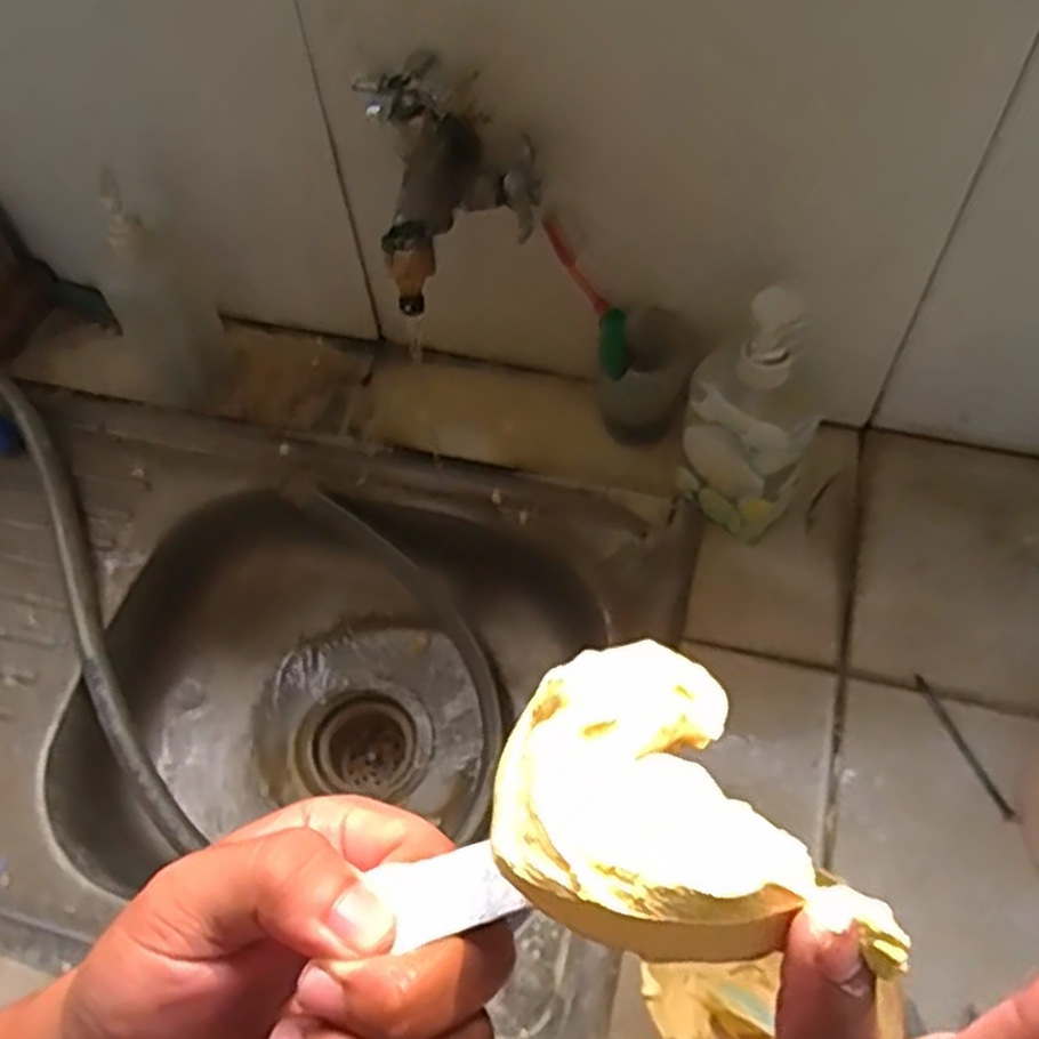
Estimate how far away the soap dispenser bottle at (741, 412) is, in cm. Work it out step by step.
Endpoints: (795, 294), (710, 520)
True size ≈ 16.0 cm
Size in the image = √((795 − 710)² + (520 − 294)²) = 241 px
Focal length ≈ 900 px
Distance from the camera = focal length × true size ÷ size in the image = 900 × 16.0 ÷ 241 = 59.8 cm
